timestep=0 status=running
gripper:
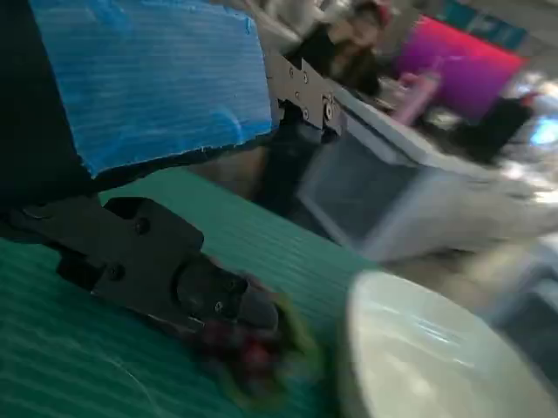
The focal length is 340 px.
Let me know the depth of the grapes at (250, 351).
~0.8 feet
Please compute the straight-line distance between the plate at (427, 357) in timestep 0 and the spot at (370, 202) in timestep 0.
~5.4 feet
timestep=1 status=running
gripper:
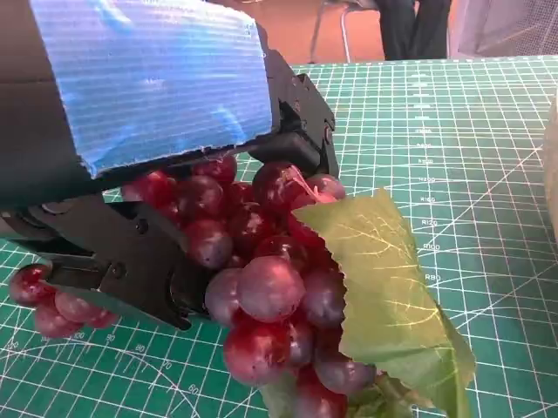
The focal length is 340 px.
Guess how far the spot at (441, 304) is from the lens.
~0.4 feet
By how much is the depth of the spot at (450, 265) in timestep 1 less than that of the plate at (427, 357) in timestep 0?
0.7 feet
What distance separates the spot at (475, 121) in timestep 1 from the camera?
~0.7 feet
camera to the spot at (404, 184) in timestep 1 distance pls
~0.6 feet
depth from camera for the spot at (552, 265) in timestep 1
~0.5 feet
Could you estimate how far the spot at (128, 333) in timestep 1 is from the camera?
~0.5 feet
